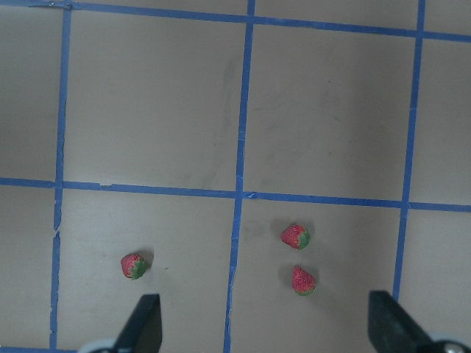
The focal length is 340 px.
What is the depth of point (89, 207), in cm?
46.7
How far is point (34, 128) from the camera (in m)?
0.456
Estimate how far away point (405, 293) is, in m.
0.496
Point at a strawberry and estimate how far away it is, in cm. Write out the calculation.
Location: (296, 235)
Edge pixels: (285, 229), (308, 243)
Apparent size = sqrt((308 - 285)**2 + (243 - 229)**2) = 27 px
Physical size ~ 3.4 cm
Depth = focal length * physical size / apparent size = 340 * 3.4 / 27 = 42.8 cm
